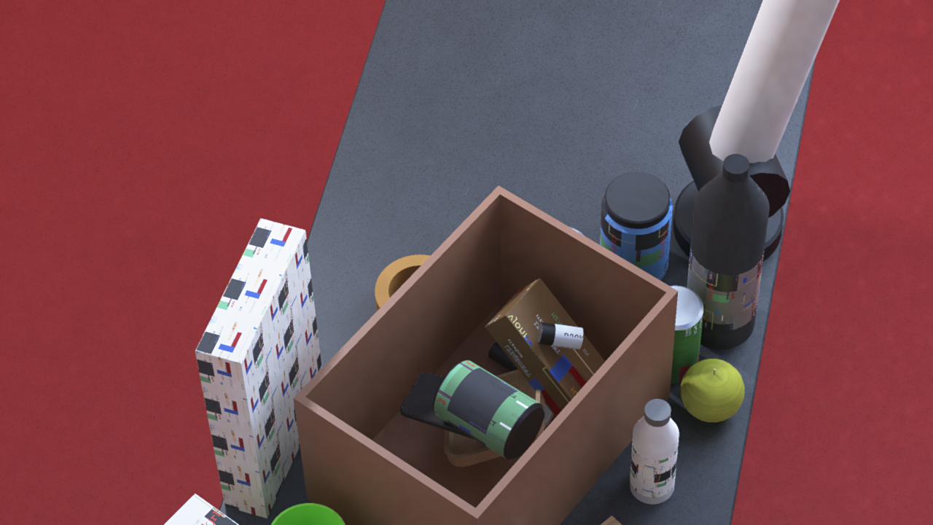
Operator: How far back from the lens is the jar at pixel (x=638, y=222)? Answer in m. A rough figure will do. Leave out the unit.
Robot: 3.0
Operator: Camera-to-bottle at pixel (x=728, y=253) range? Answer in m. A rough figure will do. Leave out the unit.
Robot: 2.9
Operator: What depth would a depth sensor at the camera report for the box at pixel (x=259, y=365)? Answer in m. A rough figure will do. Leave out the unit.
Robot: 2.7
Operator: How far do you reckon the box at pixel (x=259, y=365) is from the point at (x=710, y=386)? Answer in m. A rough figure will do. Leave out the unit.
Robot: 0.6
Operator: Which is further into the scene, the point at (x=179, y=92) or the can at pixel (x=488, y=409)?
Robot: point at (x=179, y=92)
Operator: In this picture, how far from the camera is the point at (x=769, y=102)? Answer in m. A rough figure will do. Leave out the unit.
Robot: 2.9
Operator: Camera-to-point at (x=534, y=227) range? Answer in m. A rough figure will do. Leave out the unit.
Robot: 2.9
